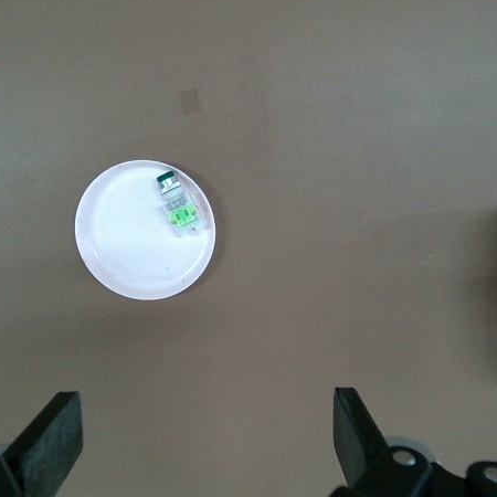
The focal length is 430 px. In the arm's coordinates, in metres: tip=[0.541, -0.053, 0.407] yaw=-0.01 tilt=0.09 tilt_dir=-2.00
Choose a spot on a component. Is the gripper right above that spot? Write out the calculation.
Component: pixel (177, 202)
Where the gripper would land: (240, 231)
Offset right in the picture ≈ -0.079 m
Offset up in the picture ≈ 0.042 m
Picture right, in the arm's axes = (cos(yaw), sin(yaw)) = (cos(-0.01), sin(-0.01)) = (1.000, -0.010)
Picture up, in the arm's axes = (-sin(yaw), cos(yaw)) = (0.010, 1.000)
Move = offset right · picture right + offset up · picture up = -0.079 · (1.000, -0.010) + 0.042 · (0.010, 1.000) = (-0.079, 0.043) m
Goal = tip + move = (0.541, -0.053) + (-0.079, 0.043) = (0.462, -0.010) m
Distance to move = √((-0.079)² + 0.043²) = 0.090 m
Lined up (within 0.02 m)? 0.090 ≥ 0.02, so no
